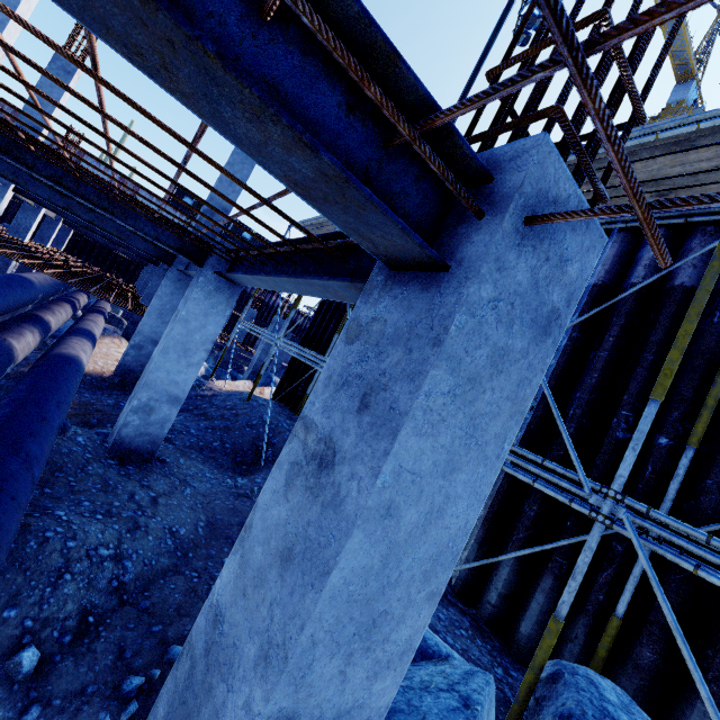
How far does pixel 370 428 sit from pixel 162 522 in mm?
4112

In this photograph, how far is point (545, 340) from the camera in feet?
4.71

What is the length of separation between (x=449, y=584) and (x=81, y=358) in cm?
728

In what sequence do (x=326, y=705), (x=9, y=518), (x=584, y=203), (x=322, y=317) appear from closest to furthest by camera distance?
(x=326, y=705) < (x=584, y=203) < (x=9, y=518) < (x=322, y=317)

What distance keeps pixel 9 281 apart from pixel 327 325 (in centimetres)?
729

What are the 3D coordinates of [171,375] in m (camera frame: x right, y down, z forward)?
(-2.79, 0.22, 5.33)

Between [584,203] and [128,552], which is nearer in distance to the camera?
[584,203]

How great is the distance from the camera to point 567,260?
1399mm

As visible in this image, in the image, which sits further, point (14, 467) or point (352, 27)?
point (14, 467)

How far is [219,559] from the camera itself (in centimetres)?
418

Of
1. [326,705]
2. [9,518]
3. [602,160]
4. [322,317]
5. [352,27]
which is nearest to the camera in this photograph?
[352,27]

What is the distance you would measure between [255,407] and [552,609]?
23.6ft

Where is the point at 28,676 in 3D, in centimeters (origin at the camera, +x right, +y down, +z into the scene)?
(-218, 208, 237)

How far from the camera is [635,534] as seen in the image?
2725mm

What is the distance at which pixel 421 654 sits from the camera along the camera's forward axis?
111 inches

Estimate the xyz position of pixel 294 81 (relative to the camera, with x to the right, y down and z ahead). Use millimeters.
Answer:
(-183, -776, 1003)

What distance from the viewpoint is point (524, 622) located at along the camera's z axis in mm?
4430

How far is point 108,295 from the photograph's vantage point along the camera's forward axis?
10695 millimetres

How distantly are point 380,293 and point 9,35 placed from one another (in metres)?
11.1

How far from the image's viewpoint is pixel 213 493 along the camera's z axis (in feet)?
17.8

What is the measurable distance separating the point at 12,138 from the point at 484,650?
7947 millimetres

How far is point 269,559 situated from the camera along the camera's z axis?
1.35 m

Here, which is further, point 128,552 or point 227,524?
point 227,524
